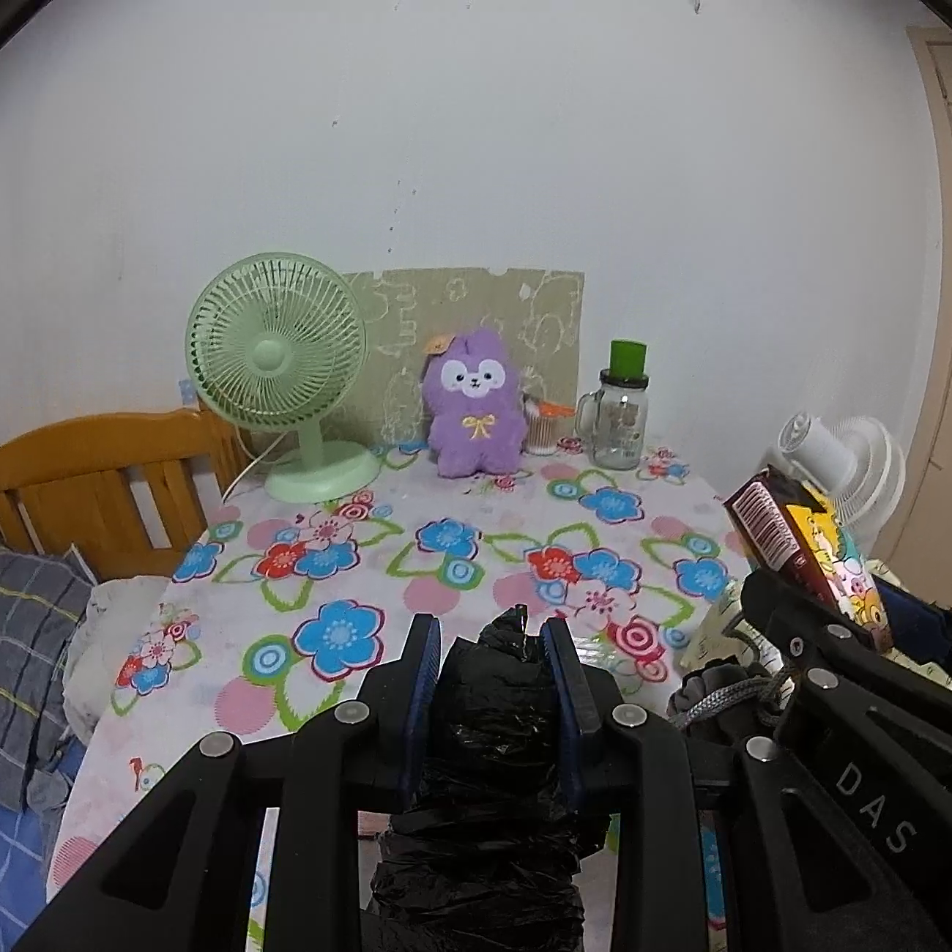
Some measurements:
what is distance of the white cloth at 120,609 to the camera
19.1 inches

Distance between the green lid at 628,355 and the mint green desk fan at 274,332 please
17.7 inches

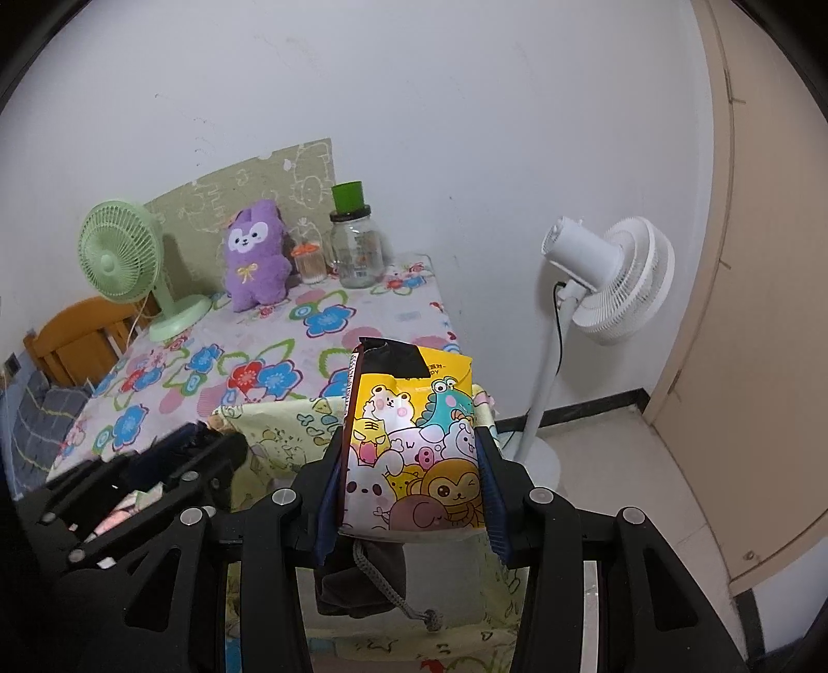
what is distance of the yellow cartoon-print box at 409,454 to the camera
3.8 inches

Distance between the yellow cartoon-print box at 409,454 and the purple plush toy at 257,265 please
21.6 inches

